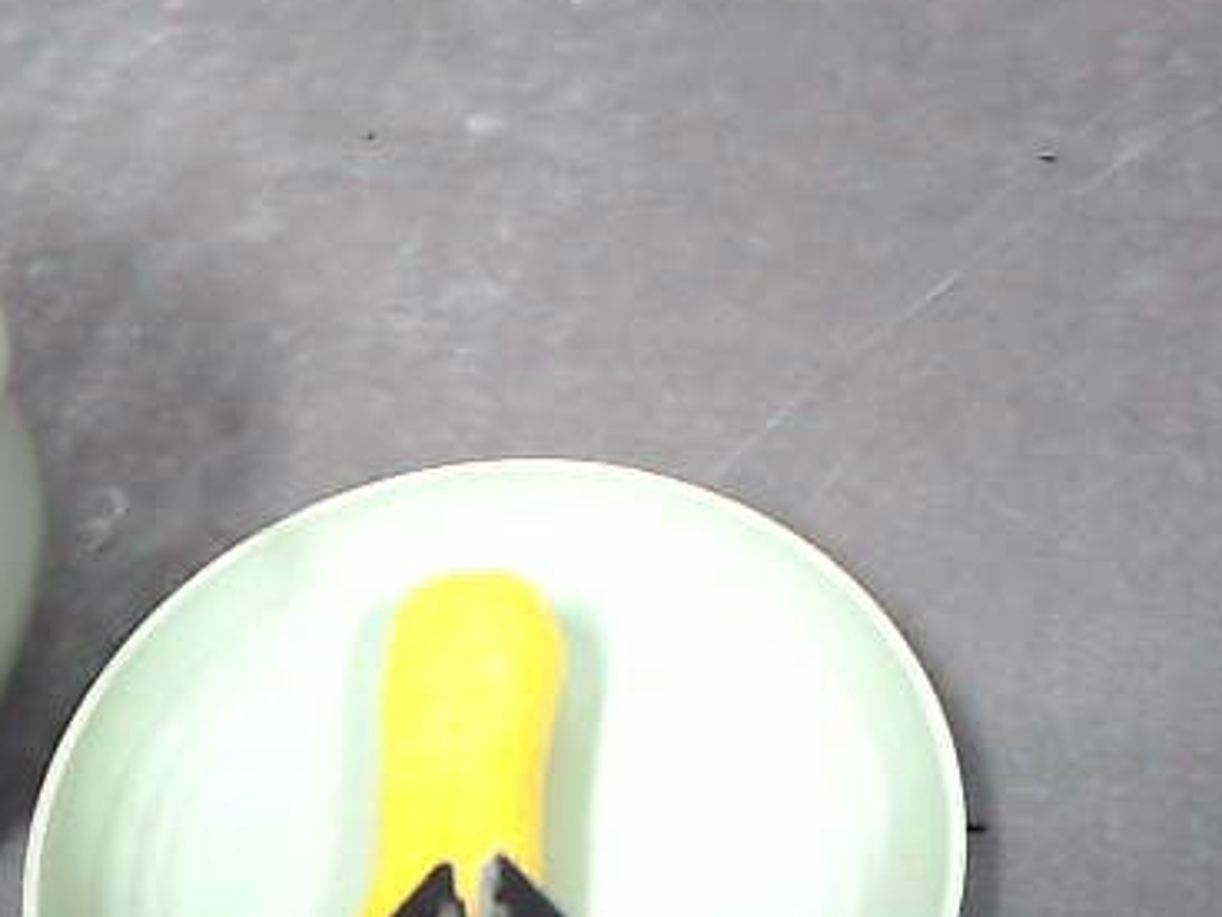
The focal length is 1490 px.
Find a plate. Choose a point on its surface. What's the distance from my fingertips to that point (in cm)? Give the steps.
Where the fingertips would meet: pixel (473, 898), depth ≈ 13.4 cm
Plate: pixel (778, 782), depth ≈ 33.4 cm
Forward = object depth - fingertip depth = 33.4 - 13.4 = 20.0 cm
Right of the fingertips ≈ 6.8 cm
Down from the fingertips ≈ 1.3 cm
Straight-line distance = √(forward² + right² + down²) = √(20.0² + 6.8² + 1.3²) = 21.2 cm
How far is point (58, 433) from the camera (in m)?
0.45
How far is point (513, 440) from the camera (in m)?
0.42
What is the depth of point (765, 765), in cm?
33.7
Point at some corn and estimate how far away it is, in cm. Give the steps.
Pixel: (466, 732)
Edge pixels: (376, 751), (544, 769)
Apparent size = √((544 - 376)² + (769 - 751)²) = 169 px
True size ≈ 3.6 cm
Distance from the camera = focal length · true size / apparent size = 1490 · 3.6 / 169 = 31.7 cm
